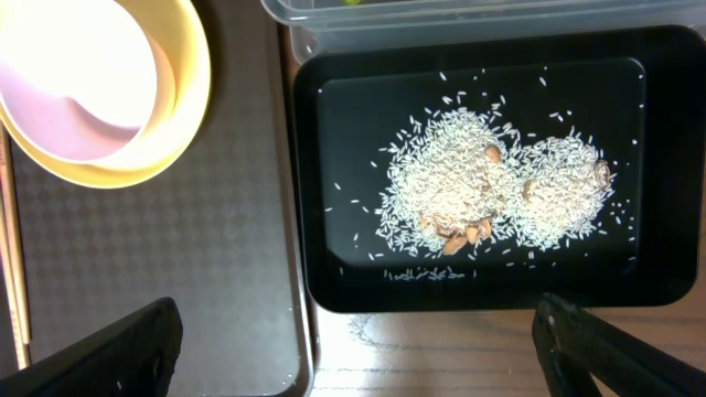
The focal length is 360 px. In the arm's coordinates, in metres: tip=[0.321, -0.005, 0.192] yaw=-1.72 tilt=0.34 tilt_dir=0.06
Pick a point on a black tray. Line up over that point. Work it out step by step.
Black tray: at (626, 77)
Going straight down, the gripper lands at: (368, 216)
Gap right in the picture: about 0.192 m
Gap up in the picture: about 0.110 m
Picture right, in the arm's axes = (cos(yaw), sin(yaw)) = (cos(-1.72), sin(-1.72)) = (-0.149, -0.989)
Picture up, in the arm's axes = (-sin(yaw), cos(yaw)) = (0.989, -0.149)
Move = gap right * picture right + gap up * picture up = 0.192 * (-0.149, -0.989) + 0.110 * (0.989, -0.149) = (0.080, -0.206) m
New position = tip + move = (0.321, -0.005) + (0.080, -0.206) = (0.401, -0.211) m
Length of the move = sqrt(0.080^2 + (-0.206)^2) = 0.221 m
Lined up before moving (within 0.02 m)? 0.221 >= 0.02, so no
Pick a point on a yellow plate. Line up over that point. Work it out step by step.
Yellow plate: at (168, 17)
Going straight down, the gripper lands at: (368, 216)
Gap right in the picture: about -0.160 m
Gap up in the picture: about 0.156 m
Picture right, in the arm's axes = (cos(yaw), sin(yaw)) = (cos(-1.72), sin(-1.72)) = (-0.149, -0.989)
Picture up, in the arm's axes = (-sin(yaw), cos(yaw)) = (0.989, -0.149)
Move = gap right * picture right + gap up * picture up = -0.160 * (-0.149, -0.989) + 0.156 * (0.989, -0.149) = (0.178, 0.135) m
New position = tip + move = (0.321, -0.005) + (0.178, 0.135) = (0.499, 0.130) m
Length of the move = sqrt(0.178^2 + 0.135^2) = 0.223 m
Lined up before moving (within 0.02 m)? 0.223 >= 0.02, so no
